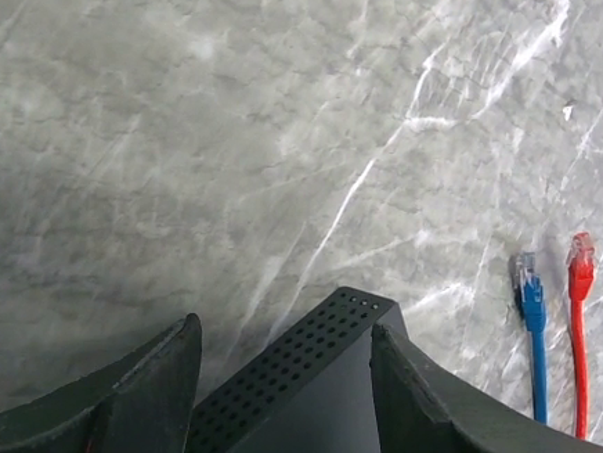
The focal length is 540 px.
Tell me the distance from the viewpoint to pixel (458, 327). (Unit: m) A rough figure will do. 0.24 m
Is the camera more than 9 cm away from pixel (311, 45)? Yes
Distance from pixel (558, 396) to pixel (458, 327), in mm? 126 mm
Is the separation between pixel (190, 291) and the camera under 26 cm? Yes
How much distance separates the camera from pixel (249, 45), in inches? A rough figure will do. 6 in
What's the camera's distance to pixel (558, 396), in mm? 313 mm
